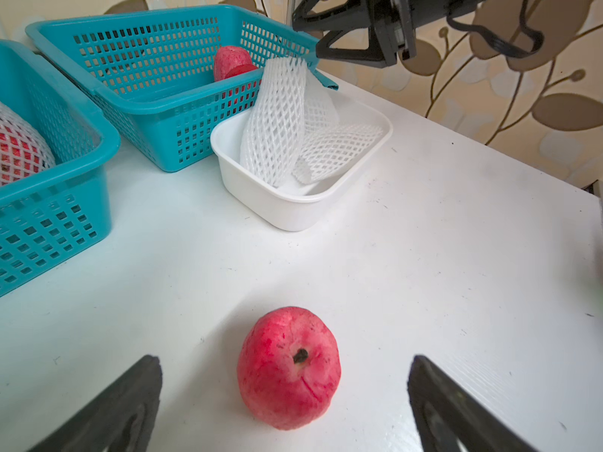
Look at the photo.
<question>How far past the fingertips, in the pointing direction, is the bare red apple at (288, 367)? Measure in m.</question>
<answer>0.035 m.</answer>
